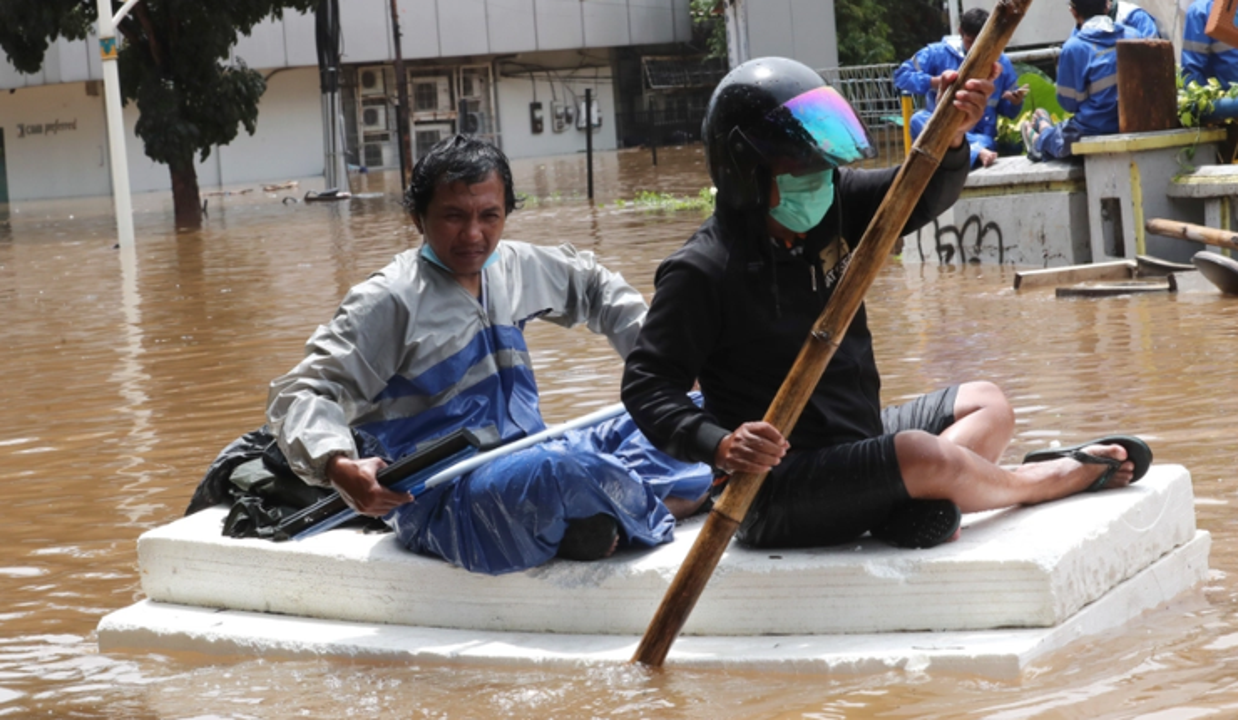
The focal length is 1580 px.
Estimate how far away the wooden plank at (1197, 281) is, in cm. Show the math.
Endpoints: (1169, 289), (1219, 290)
Real size ≈ 31.0 cm
Apparent size = √((1219 − 1169)² + (290 − 289)²) = 50 px
Depth = focal length × real size / apparent size = 1580 × 31.0 / 50 = 979.6 cm
